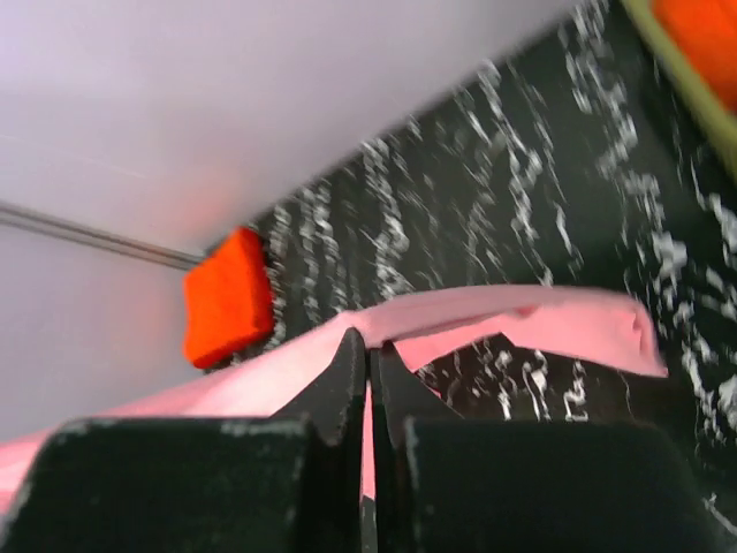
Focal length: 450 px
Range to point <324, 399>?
0.088 meters.
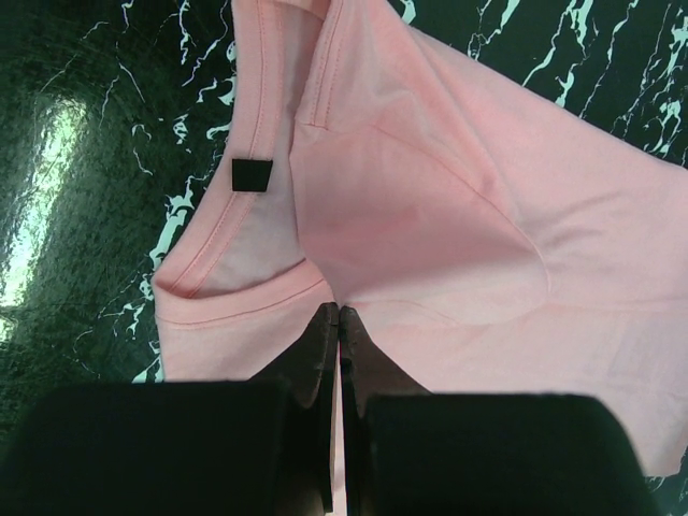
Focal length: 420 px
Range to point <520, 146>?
0.273 meters.
